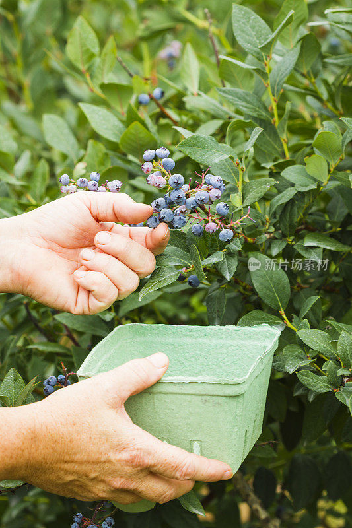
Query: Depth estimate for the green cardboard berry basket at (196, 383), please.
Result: about 21.1 in
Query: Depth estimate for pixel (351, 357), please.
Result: about 22.5 in
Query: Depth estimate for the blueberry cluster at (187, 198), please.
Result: about 23.7 in
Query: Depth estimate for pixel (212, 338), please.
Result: about 24.4 in
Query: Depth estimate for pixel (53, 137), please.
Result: about 32.2 in
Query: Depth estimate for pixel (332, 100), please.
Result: about 29.8 in
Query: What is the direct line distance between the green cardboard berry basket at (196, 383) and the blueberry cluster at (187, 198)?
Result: about 5.6 in
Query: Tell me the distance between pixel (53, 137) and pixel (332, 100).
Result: about 10.7 in
